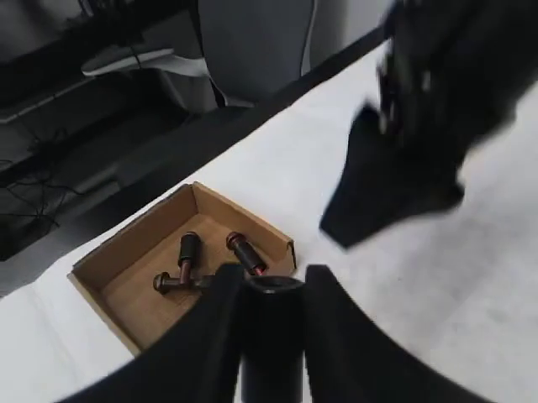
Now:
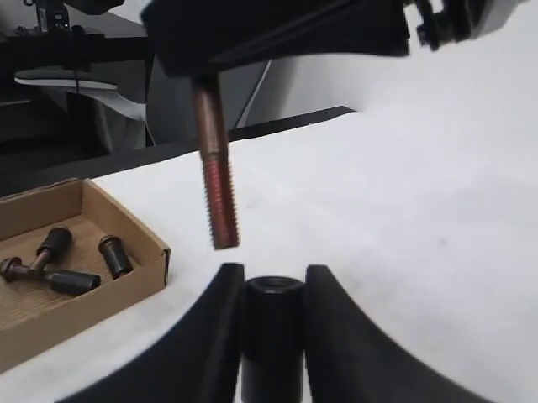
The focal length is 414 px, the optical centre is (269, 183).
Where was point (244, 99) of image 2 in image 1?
[303, 32]
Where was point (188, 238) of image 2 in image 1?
[300, 214]
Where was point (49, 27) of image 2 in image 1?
[93, 9]
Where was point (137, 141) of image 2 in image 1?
[205, 93]
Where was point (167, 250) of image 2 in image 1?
[291, 242]
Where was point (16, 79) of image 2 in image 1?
[84, 72]
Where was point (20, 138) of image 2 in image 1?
[100, 117]
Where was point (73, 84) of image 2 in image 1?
[134, 61]
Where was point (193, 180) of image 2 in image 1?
[284, 148]
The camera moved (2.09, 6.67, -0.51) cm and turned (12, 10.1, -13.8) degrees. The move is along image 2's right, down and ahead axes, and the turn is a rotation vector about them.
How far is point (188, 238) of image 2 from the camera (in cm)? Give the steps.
Match in image 1: (300, 214)
Lens distortion: small
Without the rotation = (300, 214) rotated by (-12, -10.1, 13.8) degrees = (208, 302)
Disparity in y = 302 - 238 = 64 px
Pixels from centre = 302 - 183 = 119 px
Depth = (focal length * move down - pixels from centre * move ahead) / disparity = (414 * 6.67 - 119 * (-0.51)) / 64 = (2761.38 - (-60.69)) / 64 = 2822.07 / 64 = 44.1 cm
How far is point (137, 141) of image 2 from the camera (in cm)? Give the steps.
Match in image 1: (205, 93)
Lens distortion: small
Without the rotation = (205, 93) rotated by (-12, -10.1, 13.8) degrees = (144, 157)
Disparity in y = 157 - 141 = 16 px
Pixels from centre = 157 - 183 = -26 px
Depth = (focal length * move down - pixels from centre * move ahead) / disparity = (414 * 6.67 - (-26) * (-0.51)) / 16 = (2761.38 - 13.26) / 16 = 2748.12 / 16 = 171.8 cm
